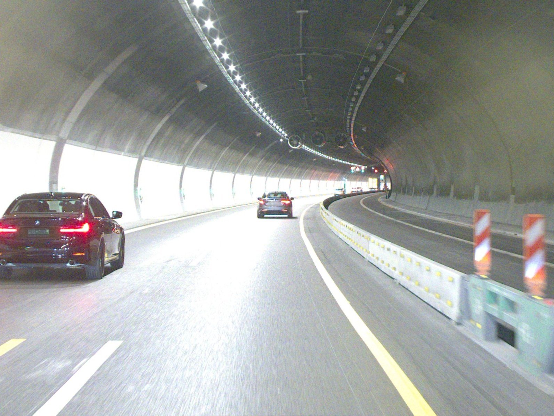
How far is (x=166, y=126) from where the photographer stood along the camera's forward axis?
5738cm

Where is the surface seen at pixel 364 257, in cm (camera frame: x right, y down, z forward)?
(196, 109, 2647)

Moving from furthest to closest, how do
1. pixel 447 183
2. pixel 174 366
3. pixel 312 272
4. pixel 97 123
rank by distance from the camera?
pixel 447 183 > pixel 97 123 > pixel 312 272 > pixel 174 366

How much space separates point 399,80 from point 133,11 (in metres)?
31.6

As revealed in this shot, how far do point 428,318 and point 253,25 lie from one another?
107 ft

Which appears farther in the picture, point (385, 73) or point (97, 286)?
point (385, 73)

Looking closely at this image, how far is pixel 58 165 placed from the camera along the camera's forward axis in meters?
37.6

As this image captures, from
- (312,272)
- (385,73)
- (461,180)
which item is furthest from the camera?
(461,180)

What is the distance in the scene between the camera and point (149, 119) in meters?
51.8

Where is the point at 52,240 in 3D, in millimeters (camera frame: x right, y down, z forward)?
(-3385, 492, 17873)

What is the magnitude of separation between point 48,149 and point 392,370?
26941 mm

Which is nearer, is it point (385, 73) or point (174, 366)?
point (174, 366)

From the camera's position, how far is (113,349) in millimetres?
11301

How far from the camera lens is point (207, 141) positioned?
78.7 meters

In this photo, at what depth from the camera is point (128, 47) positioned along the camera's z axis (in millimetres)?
36829

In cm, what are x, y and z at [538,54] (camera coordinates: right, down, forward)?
(787, -456, 3574)

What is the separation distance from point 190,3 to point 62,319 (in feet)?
76.8

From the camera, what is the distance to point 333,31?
164 feet

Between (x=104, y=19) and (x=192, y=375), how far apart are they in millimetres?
22896

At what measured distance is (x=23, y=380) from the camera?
9.53 m

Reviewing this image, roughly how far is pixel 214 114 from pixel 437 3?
34217mm

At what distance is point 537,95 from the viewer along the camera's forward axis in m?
40.0

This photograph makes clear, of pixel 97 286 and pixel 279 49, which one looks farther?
pixel 279 49
